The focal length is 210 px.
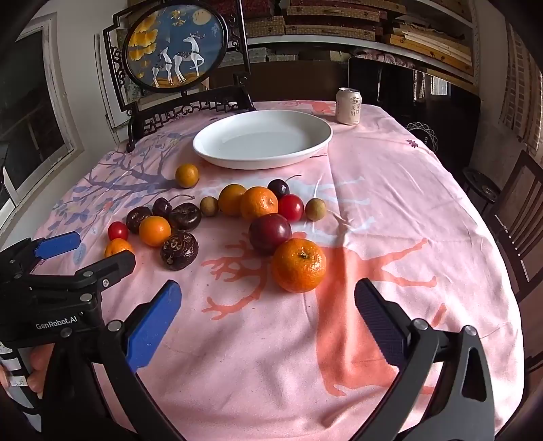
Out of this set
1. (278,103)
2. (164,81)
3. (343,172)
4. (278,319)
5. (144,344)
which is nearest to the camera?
(144,344)

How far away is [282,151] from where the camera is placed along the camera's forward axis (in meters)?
0.340

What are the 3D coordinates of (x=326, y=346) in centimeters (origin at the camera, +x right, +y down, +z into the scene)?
(4.3, 9.3, 13.3)

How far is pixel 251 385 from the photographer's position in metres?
0.115

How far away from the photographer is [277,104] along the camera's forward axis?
23.90 inches

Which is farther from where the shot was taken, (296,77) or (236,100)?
(296,77)

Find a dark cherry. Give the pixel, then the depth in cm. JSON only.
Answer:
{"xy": [278, 188], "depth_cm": 23.6}

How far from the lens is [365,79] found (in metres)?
0.844

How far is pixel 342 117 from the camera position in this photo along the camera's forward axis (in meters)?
0.444

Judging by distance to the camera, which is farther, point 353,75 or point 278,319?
point 353,75

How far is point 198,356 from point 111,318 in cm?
10.5

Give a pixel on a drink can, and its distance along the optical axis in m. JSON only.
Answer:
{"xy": [349, 106], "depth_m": 0.416}

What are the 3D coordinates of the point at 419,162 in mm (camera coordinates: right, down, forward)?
(278, -110, 301)

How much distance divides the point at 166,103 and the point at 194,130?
146 millimetres

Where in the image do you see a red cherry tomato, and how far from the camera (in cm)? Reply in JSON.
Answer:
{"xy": [291, 208], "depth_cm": 21.7}

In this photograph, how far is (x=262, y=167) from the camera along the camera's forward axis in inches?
11.26

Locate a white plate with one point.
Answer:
[319, 142]

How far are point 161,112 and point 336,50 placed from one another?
3.584ft

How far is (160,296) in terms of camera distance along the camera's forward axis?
8.4cm

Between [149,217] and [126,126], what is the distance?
4.942 ft

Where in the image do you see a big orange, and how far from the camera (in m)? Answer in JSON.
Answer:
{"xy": [299, 265], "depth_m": 0.154}

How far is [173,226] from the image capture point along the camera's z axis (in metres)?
0.220

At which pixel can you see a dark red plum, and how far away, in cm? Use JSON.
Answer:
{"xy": [270, 233], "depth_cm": 18.3}
